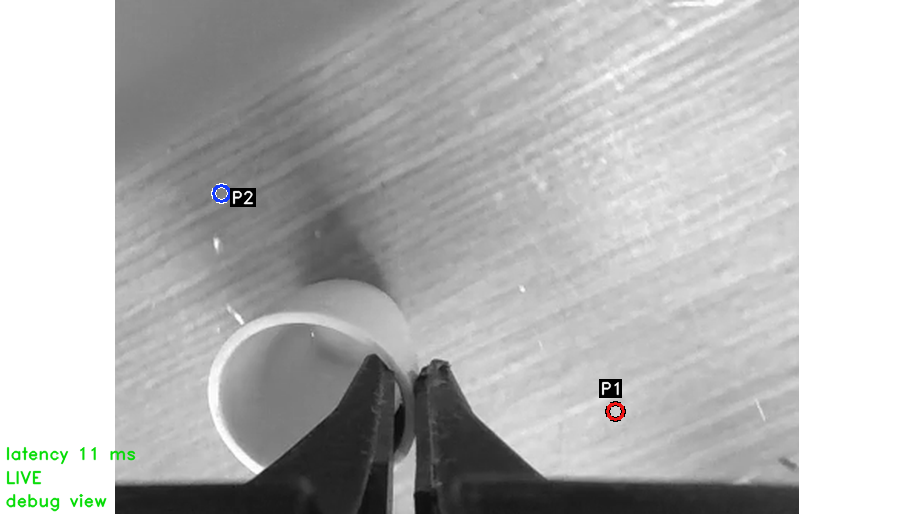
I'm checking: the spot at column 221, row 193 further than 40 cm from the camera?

No.

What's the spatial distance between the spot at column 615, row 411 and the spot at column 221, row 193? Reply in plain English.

12.5 cm

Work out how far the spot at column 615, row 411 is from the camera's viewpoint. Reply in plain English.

Maybe 19.4 cm.

